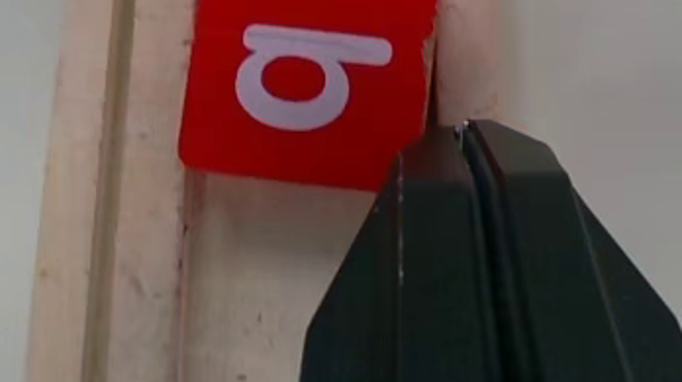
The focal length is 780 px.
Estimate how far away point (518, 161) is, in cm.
8.2
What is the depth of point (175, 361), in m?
0.099
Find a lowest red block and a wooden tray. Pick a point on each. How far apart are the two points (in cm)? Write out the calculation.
Lowest red block: pixel (310, 51), depth ≈ 10.0 cm
Wooden tray: pixel (181, 283), depth ≈ 10.2 cm
Offset in the image plane ≈ 3.5 cm
Depth offset = 10.2 - 10.0 = 0.2 cm
Distance = sqrt(offset in the image plane^2 + depth offset^2) = sqrt(3.5^2 + 0.2^2) = 3.5 cm
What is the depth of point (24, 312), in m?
0.106
